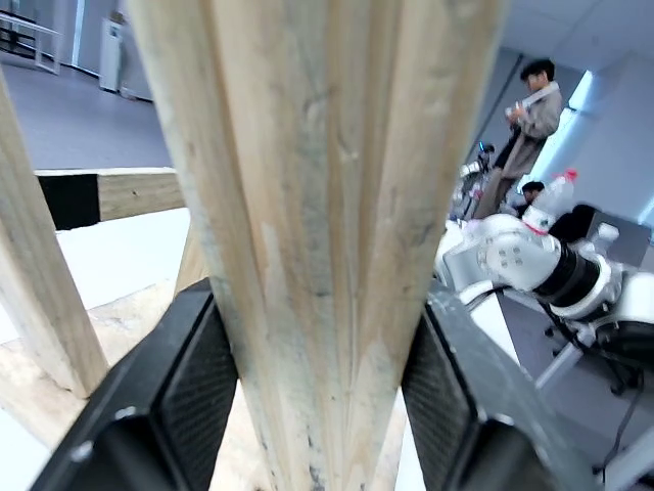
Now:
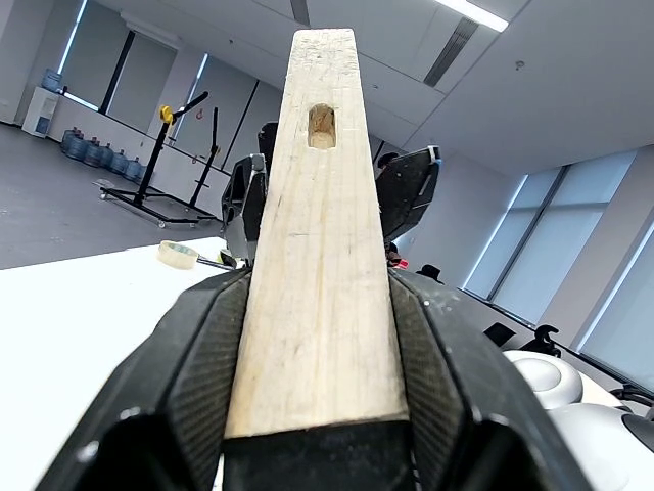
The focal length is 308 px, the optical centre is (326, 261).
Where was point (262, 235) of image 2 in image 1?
moved
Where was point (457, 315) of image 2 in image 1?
on the gripper
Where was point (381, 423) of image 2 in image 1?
moved
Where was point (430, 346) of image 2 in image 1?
on the gripper
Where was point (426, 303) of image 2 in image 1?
on the gripper
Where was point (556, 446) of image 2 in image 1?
on the gripper
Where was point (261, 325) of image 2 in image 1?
moved
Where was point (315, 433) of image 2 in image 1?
moved
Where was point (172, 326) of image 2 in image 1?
on the gripper
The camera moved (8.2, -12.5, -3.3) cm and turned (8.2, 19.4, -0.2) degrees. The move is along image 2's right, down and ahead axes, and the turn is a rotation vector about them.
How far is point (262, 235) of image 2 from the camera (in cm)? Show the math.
In image 1: it moved, so can't triangulate
Depth: about 9.9 cm
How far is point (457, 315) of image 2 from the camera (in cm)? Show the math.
In image 1: it moves with the camera, so can't triangulate
Depth: about 6.6 cm
